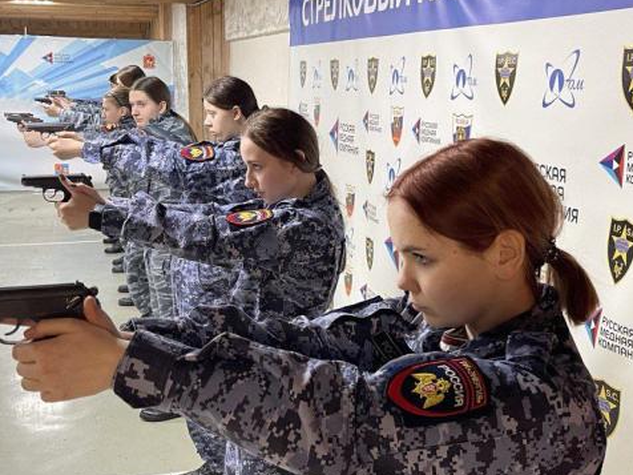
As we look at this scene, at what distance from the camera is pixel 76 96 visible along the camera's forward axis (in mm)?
9844

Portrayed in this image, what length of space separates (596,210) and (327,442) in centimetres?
136

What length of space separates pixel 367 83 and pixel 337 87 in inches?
16.2

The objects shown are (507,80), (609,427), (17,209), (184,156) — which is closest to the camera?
(609,427)

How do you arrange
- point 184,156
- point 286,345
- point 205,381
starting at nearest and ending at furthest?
point 205,381 → point 286,345 → point 184,156

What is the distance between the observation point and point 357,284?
397cm

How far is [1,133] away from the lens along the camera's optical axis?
9607 millimetres

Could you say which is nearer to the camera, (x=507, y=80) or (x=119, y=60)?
(x=507, y=80)

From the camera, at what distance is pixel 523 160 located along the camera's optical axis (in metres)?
0.92

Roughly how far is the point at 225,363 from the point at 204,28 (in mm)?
8166

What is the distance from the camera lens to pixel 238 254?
1.90 meters

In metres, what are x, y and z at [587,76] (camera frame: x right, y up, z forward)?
(0.72, 0.43, 1.96)

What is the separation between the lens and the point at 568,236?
206 cm

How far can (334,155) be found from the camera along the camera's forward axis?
403cm

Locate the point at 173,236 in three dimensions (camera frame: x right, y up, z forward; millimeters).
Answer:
(-387, 3, 2013)

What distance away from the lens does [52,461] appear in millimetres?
3159

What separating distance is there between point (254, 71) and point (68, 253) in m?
2.35

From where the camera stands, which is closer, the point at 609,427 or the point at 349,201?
the point at 609,427

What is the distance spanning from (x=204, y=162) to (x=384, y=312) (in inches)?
79.1

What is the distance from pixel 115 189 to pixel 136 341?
2913mm

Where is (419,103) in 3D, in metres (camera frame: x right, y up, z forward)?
(0.42, 0.54, 3.00)

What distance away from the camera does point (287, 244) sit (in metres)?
1.89

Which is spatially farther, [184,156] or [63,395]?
[184,156]
